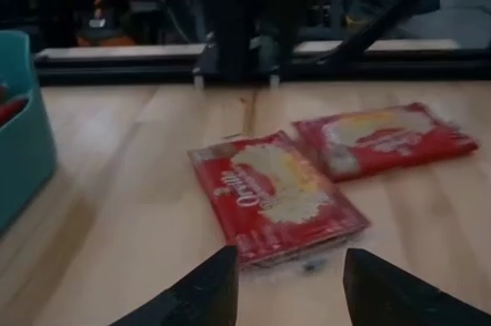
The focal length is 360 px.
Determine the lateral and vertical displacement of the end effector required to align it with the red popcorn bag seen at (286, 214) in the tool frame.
0.006 m right; 0.048 m down
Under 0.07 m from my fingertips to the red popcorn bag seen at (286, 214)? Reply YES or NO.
NO
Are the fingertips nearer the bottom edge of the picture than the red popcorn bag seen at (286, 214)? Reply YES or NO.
YES
